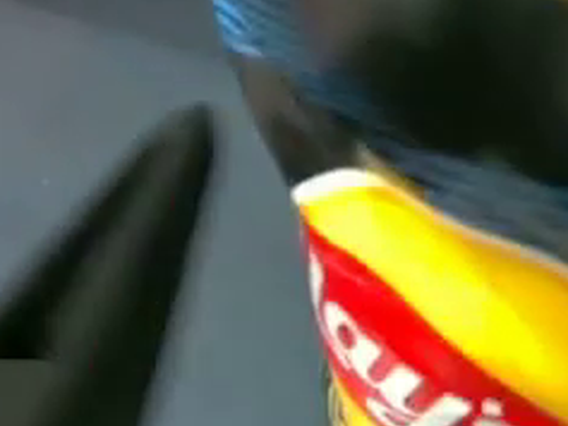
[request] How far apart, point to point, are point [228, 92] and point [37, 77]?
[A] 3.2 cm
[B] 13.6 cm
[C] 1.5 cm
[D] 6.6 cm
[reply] D
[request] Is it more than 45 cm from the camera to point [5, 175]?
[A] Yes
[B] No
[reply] B
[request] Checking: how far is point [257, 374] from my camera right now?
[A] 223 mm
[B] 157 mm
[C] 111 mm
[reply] A
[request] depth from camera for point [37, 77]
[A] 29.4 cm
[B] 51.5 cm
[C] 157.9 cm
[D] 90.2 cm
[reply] A
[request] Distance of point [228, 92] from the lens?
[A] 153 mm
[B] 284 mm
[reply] B
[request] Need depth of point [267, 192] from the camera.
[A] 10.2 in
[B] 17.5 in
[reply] A
